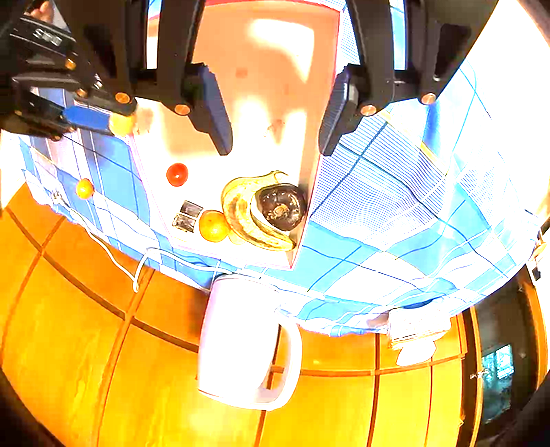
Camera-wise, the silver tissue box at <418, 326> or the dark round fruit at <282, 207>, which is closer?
dark round fruit
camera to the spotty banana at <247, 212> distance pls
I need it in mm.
231
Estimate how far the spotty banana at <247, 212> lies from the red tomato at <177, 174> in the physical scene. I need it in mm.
87
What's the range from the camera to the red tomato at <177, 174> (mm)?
207
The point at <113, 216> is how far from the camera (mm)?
346
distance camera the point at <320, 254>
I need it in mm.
304
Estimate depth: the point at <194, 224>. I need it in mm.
242
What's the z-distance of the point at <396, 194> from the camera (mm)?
205
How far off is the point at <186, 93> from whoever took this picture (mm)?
69
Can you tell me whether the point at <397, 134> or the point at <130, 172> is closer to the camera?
point at <397, 134>
